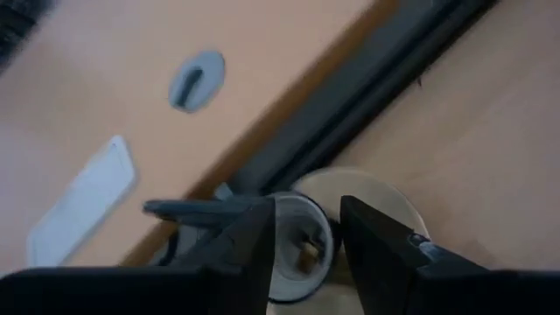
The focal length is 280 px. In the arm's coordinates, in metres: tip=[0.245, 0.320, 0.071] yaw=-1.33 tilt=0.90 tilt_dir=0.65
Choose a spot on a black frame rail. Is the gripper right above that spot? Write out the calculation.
Black frame rail: at (367, 96)
Where the gripper would land: (315, 213)
Offset right in the picture ≈ 0.023 m
Offset up in the picture ≈ 0.077 m
Picture right, in the arm's axes = (cos(yaw), sin(yaw)) = (cos(-1.33), sin(-1.33)) = (0.238, -0.971)
Picture up, in the arm's axes = (-sin(yaw), cos(yaw)) = (0.971, 0.238)
Move = offset right * picture right + offset up * picture up = 0.023 * (0.238, -0.971) + 0.077 * (0.971, 0.238) = (0.080, -0.004) m
Target = tip + move = (0.245, 0.320) + (0.080, -0.004) = (0.325, 0.316) m
Distance to move = sqrt(0.080^2 + (-0.004)^2) = 0.080 m
Lined up (within 0.02 m)? 0.080 >= 0.02, so no
